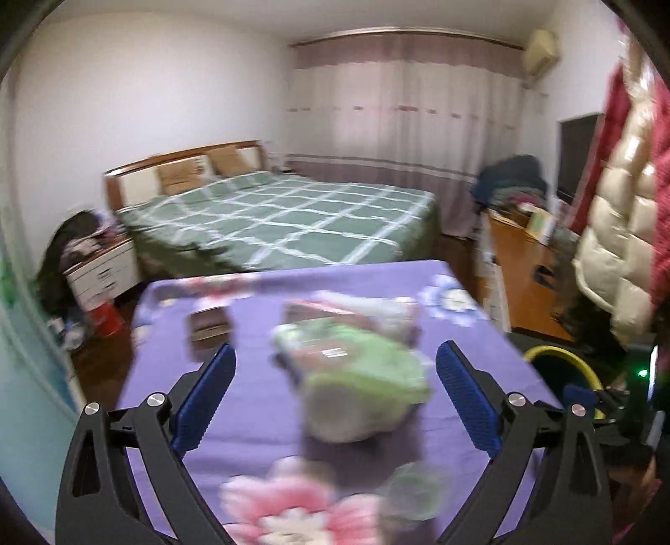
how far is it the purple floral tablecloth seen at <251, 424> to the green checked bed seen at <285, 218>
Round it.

1.30 meters

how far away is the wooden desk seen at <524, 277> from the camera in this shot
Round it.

0.89 meters

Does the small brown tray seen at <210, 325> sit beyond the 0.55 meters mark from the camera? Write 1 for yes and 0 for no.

0

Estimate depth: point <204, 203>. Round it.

1.83 meters

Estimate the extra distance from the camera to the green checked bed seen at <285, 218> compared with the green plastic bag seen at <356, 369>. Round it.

1.24 meters

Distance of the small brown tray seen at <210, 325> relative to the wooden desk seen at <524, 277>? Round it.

1.15 meters

